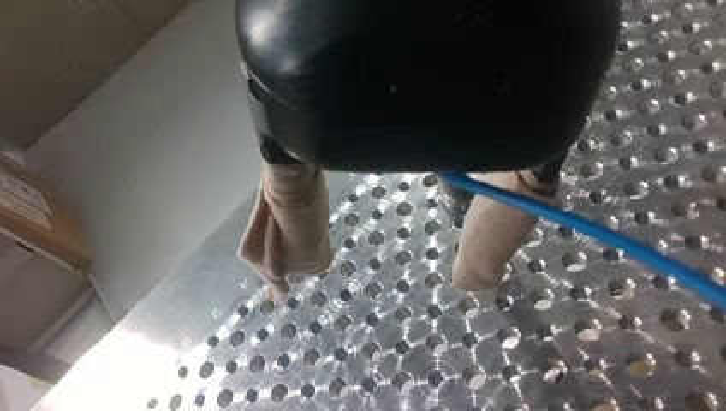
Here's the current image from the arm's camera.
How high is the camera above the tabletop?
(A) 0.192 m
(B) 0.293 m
A
